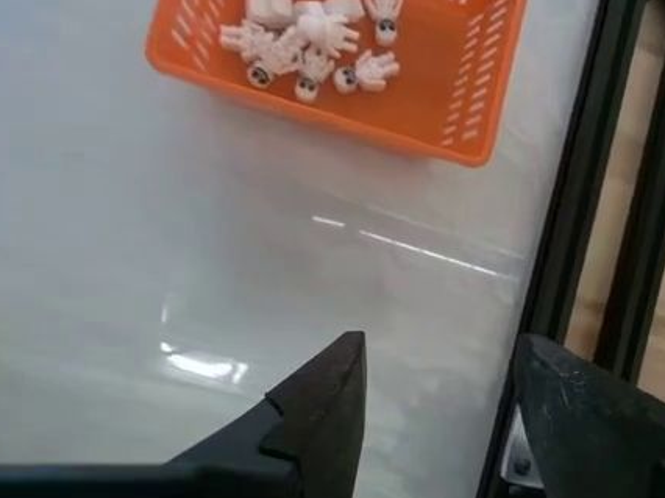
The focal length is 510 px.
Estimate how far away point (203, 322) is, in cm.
26.3
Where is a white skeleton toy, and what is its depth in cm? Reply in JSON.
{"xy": [375, 67], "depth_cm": 26.6}
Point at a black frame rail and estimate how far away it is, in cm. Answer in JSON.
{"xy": [664, 144], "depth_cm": 30.8}
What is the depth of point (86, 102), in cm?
24.7
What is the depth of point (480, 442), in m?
0.300
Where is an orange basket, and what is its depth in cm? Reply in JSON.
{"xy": [431, 119], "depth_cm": 28.3}
